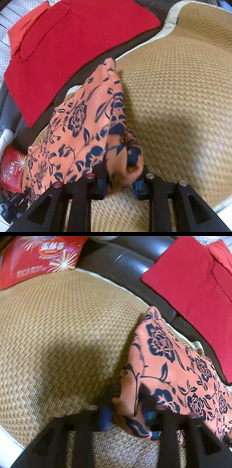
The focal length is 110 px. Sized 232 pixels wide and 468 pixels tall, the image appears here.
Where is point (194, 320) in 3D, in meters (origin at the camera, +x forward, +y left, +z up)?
(0.339, -0.301, 0.128)

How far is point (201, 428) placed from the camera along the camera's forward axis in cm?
4.3

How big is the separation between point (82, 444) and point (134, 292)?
406mm

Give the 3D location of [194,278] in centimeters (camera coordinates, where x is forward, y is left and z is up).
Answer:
(27.6, -29.9, 30.3)

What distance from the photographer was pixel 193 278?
0.278 m

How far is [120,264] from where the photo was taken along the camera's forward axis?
0.302 m

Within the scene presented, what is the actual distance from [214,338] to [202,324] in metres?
0.100

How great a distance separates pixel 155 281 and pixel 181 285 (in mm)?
106

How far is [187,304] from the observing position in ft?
1.058

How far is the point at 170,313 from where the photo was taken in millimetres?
357

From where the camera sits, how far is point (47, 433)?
4.9 centimetres

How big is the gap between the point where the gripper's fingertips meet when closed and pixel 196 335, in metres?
0.411

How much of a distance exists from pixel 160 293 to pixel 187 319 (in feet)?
0.466

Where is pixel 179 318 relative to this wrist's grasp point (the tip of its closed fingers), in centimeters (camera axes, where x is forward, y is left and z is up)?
(22.7, -22.9, 17.5)

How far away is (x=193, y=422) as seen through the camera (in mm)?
50

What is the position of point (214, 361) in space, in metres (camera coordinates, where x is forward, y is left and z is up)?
(0.373, -0.471, -0.035)

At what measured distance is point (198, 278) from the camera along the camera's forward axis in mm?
274

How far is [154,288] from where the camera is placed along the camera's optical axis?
32.3 cm

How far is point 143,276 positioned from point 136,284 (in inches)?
1.59

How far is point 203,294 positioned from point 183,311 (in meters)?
0.131
